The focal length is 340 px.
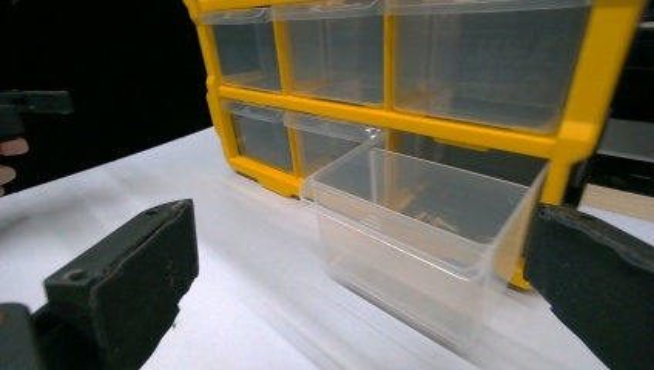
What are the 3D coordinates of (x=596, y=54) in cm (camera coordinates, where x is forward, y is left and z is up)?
(16.6, -13.5, 6.6)

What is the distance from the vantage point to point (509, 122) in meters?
0.210

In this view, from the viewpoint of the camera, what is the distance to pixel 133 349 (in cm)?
6.6

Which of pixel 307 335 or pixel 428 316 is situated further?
pixel 307 335

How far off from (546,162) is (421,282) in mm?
110

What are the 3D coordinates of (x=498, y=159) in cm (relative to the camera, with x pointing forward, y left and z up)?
(22.9, -11.9, 1.8)

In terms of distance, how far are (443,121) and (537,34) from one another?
7.6cm

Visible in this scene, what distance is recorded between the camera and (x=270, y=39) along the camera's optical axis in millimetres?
322

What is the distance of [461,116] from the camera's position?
0.229 m

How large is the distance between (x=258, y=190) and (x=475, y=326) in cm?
30.1

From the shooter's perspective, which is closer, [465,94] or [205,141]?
[465,94]

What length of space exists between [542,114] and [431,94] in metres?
0.071

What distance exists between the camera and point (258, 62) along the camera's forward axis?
35.0cm

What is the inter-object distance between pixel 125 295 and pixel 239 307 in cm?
21.0

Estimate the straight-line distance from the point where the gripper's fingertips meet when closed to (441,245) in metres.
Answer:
0.068

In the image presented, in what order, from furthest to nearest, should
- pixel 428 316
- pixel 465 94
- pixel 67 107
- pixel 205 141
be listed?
pixel 205 141 → pixel 67 107 → pixel 465 94 → pixel 428 316

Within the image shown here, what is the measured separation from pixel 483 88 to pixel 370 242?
0.399 feet

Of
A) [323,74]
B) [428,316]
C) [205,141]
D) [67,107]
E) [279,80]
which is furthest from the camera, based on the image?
[205,141]

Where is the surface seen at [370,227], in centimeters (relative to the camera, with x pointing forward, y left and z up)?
(17.9, -2.4, -2.2)

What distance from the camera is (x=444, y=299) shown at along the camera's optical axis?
0.582 feet

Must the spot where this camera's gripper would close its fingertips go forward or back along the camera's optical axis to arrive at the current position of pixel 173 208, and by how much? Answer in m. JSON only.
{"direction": "back", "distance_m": 0.029}

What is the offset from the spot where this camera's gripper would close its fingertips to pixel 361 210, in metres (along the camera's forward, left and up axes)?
(0.072, -0.011, -0.005)

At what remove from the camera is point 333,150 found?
0.331 metres

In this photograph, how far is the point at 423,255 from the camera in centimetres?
15.9

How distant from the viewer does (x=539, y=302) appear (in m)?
0.236

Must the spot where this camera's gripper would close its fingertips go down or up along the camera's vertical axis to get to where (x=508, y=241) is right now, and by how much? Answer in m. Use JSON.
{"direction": "down", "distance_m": 0.020}

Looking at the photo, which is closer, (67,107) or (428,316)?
(428,316)
